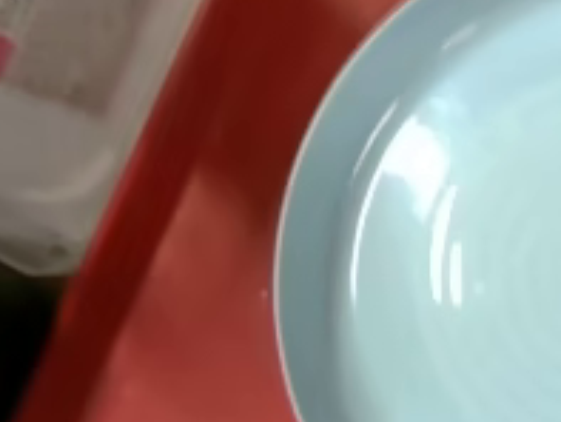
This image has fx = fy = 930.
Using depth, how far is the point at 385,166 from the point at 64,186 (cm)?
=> Roughly 10.1 cm.
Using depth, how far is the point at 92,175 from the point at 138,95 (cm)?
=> Roughly 2.9 cm.
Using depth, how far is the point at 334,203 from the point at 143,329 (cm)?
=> Roughly 8.3 cm.
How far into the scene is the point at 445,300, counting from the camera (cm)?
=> Roughly 26.0 cm.
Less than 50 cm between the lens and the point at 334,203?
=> Yes.
